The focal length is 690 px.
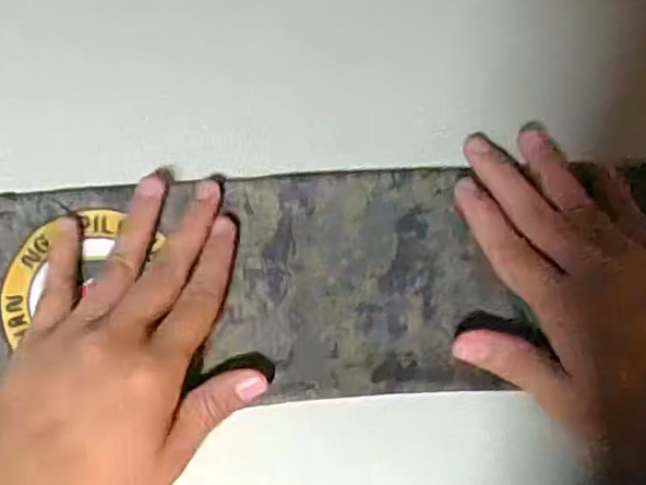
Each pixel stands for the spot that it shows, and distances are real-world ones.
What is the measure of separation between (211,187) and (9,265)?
11.0 centimetres

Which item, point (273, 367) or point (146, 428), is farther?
point (273, 367)

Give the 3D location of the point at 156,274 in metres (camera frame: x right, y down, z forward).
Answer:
(-0.082, 0.016, 0.329)

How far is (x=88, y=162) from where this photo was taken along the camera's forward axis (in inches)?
16.80

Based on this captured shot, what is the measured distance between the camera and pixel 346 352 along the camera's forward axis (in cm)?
33.6

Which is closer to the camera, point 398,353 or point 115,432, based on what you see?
point 115,432

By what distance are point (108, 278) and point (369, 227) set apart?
13.3cm

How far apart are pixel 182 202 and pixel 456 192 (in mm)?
141

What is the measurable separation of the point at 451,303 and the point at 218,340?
11.7 centimetres

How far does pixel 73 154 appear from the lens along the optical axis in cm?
42.5

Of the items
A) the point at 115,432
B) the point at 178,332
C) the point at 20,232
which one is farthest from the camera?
the point at 20,232

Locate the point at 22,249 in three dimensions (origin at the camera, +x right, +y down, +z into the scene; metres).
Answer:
(-0.153, 0.004, 0.342)

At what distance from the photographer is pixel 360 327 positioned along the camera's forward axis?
342 mm

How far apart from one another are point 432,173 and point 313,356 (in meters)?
0.114

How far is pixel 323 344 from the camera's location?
337 millimetres

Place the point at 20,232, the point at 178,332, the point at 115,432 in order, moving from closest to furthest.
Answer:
the point at 115,432
the point at 178,332
the point at 20,232

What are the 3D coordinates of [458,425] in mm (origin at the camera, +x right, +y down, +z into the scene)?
(67, 93, 342)

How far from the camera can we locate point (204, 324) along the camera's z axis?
31.9cm

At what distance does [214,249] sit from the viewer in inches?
13.42

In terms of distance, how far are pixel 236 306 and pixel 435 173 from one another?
12.5 cm

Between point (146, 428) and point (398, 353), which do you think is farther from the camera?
point (398, 353)

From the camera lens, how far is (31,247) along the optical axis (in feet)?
1.122

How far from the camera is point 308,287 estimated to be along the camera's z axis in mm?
346
